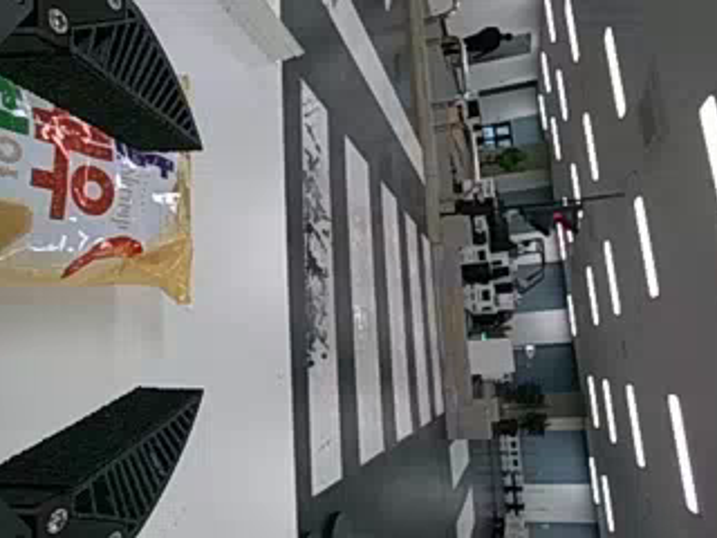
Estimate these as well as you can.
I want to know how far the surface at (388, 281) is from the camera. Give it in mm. 4241 mm
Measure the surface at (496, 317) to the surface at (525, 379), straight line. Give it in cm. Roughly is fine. 452 cm
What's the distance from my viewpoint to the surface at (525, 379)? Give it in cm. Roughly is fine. 1346 cm
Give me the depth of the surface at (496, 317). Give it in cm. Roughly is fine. 992 cm
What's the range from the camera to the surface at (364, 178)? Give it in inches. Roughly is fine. 151 in
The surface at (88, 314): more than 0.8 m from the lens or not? nope
